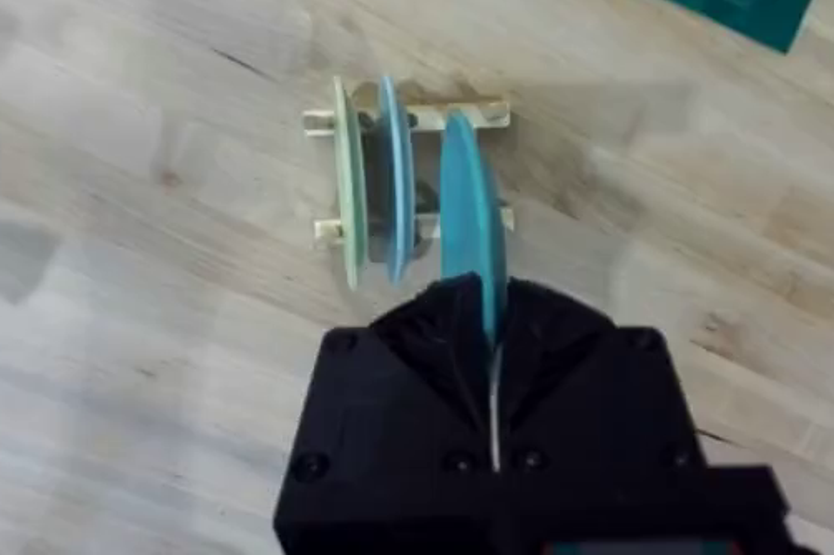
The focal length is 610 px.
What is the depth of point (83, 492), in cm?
40.9
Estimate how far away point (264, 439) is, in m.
0.416
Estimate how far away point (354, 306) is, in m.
0.406
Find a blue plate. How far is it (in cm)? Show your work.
Pixel: (397, 148)
Opposite edges: (392, 81), (404, 272)
Span in pixels = sqrt((404 - 392)^2 + (272 - 81)^2) = 191 px
Actual span ≈ 9.3 cm
Depth = focal length * actual span / span in pixels = 610 * 9.3 / 191 = 29.7 cm
